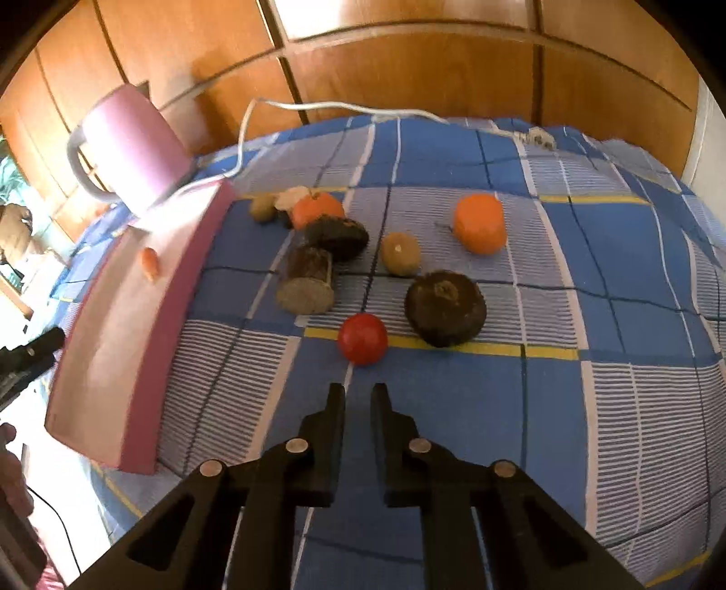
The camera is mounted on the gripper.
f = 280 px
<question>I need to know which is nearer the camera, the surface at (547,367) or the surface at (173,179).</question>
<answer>surface at (547,367)</answer>
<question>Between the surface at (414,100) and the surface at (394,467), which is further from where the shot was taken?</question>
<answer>surface at (414,100)</answer>
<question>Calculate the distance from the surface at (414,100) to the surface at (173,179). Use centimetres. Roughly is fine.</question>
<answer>40</answer>
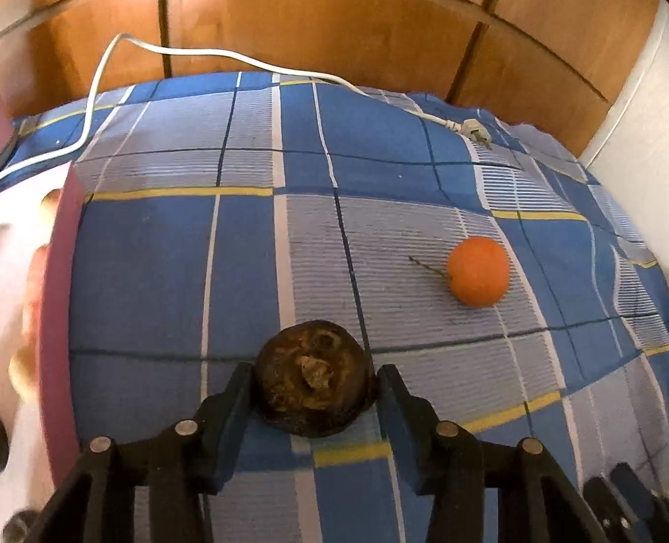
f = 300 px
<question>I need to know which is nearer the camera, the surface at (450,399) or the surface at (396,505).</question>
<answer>surface at (396,505)</answer>
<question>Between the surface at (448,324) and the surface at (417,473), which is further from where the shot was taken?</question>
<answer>surface at (448,324)</answer>
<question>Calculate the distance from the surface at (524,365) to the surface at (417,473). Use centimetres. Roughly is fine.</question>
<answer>13</answer>
